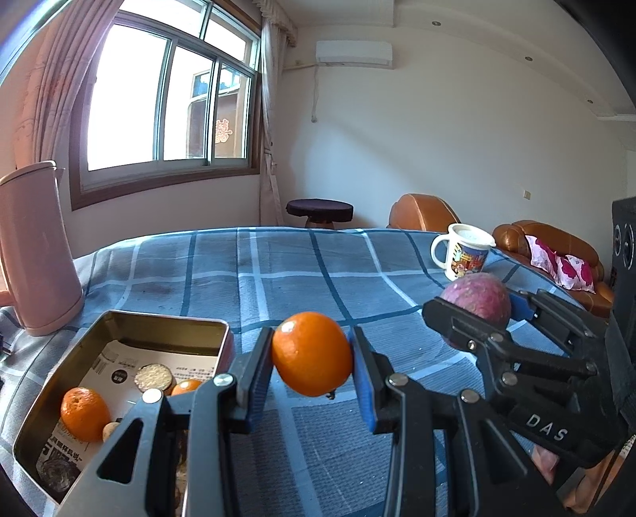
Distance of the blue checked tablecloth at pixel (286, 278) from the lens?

35.2 centimeters

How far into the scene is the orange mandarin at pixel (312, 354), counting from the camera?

9.5 centimeters

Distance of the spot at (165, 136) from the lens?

113.4 centimeters

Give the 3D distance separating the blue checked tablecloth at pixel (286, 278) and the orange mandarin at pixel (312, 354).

26.1 centimeters

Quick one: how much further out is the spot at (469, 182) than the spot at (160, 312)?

174.1 centimeters

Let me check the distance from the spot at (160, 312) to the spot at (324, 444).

25.1 centimeters

